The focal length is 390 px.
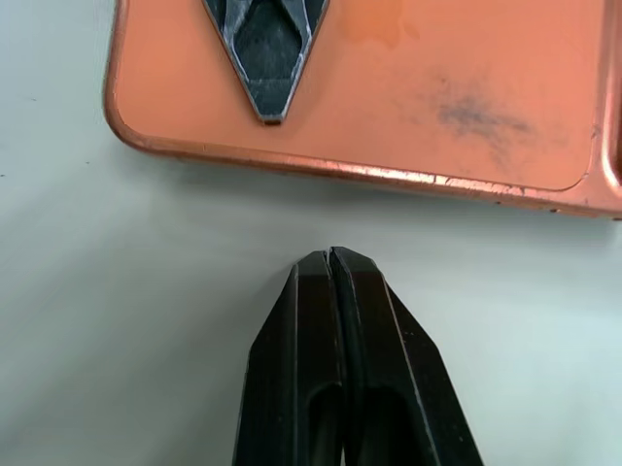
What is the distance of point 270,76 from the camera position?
3.28 inches

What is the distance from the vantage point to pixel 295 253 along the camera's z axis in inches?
4.01

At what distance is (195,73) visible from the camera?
8.7 centimetres

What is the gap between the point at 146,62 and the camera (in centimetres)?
8.7

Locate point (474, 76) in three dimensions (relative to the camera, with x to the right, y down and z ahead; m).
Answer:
(0.041, -0.038, 0.092)

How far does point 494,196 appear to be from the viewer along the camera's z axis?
85 mm

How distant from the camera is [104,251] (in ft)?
0.336

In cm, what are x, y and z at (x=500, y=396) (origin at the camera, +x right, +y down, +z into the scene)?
(5.1, 4.3, 9.9)

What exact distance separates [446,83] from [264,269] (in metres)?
0.064

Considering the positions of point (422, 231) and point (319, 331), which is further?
point (422, 231)

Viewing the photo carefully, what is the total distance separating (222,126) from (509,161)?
0.218 feet

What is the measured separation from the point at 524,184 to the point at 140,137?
8.7cm

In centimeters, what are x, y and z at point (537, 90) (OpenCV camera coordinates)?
(5.6, -3.4, 9.2)

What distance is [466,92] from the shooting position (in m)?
0.091

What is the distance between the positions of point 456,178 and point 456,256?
0.090 ft

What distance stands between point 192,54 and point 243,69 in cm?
1.4

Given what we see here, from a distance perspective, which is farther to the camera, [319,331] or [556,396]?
[556,396]

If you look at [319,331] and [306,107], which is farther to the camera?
[306,107]

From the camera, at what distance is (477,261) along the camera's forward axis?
0.104 meters

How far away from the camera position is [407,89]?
0.091m
